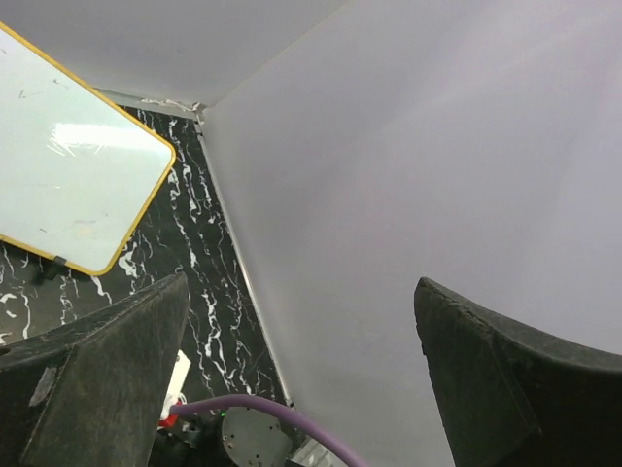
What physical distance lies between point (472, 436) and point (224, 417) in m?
0.26

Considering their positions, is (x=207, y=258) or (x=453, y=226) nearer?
(x=453, y=226)

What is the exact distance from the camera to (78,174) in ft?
1.57

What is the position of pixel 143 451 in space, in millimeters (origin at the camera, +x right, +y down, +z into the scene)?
(-46, 62, 109)

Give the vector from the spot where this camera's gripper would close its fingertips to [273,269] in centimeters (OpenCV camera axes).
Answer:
(-6.2, 5.0, 64.9)

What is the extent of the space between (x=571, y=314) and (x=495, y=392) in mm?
546

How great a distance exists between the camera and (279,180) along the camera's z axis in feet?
2.53

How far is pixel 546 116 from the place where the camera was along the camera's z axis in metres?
0.52

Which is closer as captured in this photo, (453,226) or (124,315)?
(124,315)

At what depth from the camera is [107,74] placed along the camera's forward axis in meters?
0.65

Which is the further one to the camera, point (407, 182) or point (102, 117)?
point (407, 182)

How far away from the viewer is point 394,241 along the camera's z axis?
25.90 inches

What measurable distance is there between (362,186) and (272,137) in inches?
8.85

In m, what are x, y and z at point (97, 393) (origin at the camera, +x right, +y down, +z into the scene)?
(-0.046, 0.035, 0.084)

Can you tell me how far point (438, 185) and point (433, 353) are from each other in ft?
1.75

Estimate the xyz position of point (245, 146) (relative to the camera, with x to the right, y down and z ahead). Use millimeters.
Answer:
(-125, -192, 816)

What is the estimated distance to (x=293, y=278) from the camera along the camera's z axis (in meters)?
0.77

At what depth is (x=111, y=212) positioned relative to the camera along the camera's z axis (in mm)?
512

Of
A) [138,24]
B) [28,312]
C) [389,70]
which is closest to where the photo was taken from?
[28,312]

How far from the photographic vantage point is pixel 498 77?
551 mm

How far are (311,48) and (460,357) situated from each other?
2.391 ft

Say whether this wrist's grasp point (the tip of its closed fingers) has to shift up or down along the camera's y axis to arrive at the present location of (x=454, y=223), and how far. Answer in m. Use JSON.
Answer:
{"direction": "up", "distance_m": 0.039}

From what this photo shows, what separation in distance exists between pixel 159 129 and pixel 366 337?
55.5cm

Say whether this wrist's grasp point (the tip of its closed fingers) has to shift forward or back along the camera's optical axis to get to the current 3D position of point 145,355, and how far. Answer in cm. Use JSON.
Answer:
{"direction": "back", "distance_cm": 4.0}

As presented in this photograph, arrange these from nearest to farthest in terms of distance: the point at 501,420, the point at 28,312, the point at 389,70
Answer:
the point at 501,420, the point at 28,312, the point at 389,70

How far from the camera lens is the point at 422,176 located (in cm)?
62.6

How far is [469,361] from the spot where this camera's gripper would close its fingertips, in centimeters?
7.0
